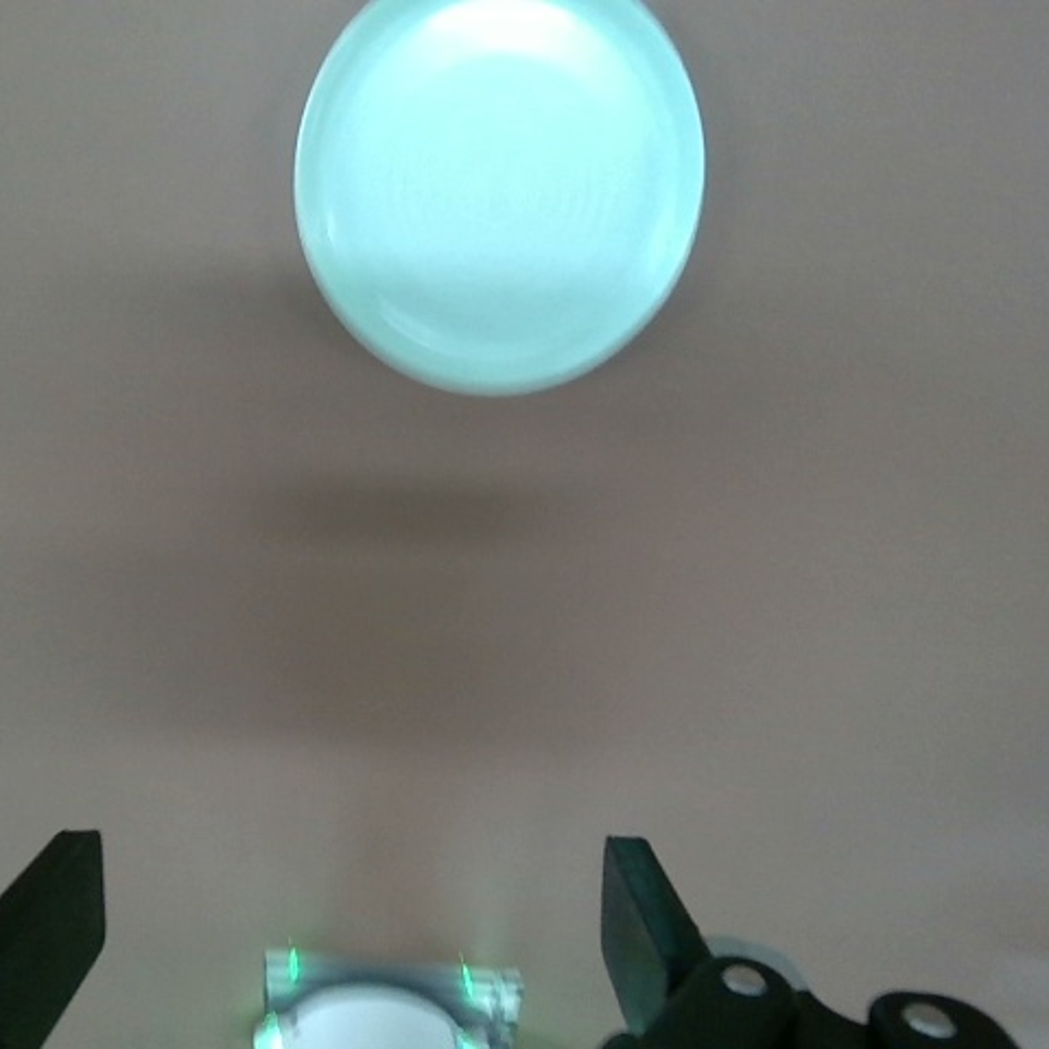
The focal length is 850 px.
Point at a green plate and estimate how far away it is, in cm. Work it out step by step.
Position in the image: (501, 193)
Endpoints: (296, 197), (702, 197)
Span in the image = 702 − 296 = 406 px
Actual span ≈ 18.9 cm
Depth = focal length × actual span ÷ span in the image = 850 × 18.9 ÷ 406 = 39.6 cm
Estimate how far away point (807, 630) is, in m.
0.497
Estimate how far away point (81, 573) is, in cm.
49.5
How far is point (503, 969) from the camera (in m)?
0.634
